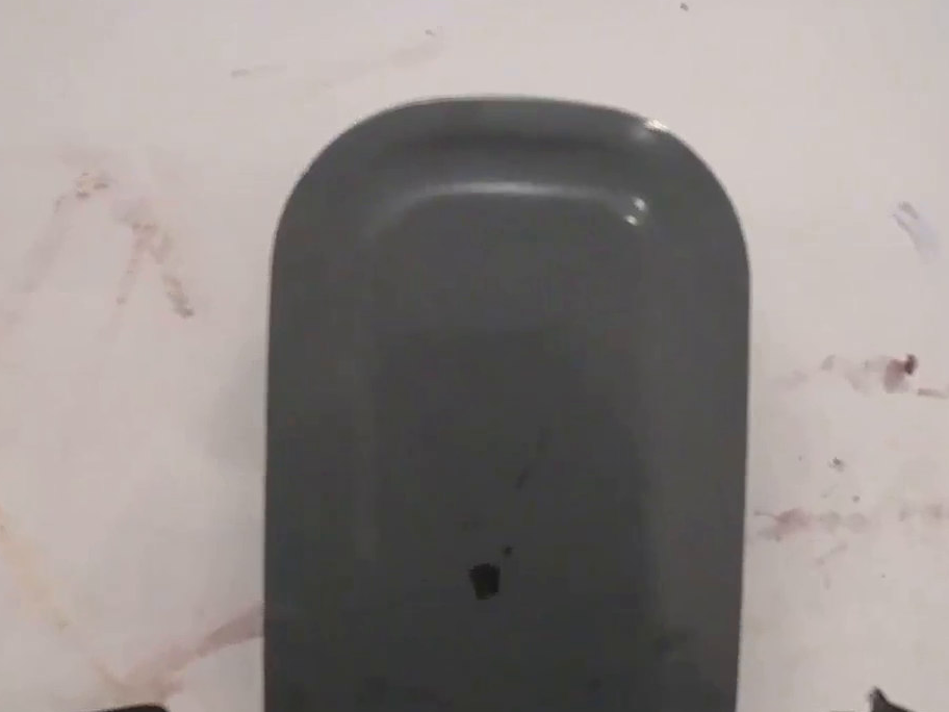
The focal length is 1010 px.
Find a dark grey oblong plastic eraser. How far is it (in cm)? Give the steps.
Location: (508, 285)
Endpoints: (265, 586), (740, 594)
Size in the image = sqrt((740 - 265)^2 + (594 - 586)^2) = 475 px
Physical size ≈ 5.8 cm
Depth = focal length * physical size / size in the image = 1010 * 5.8 / 475 = 12.3 cm
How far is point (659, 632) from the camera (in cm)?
12.2
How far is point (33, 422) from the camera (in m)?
0.139
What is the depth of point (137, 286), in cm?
13.9
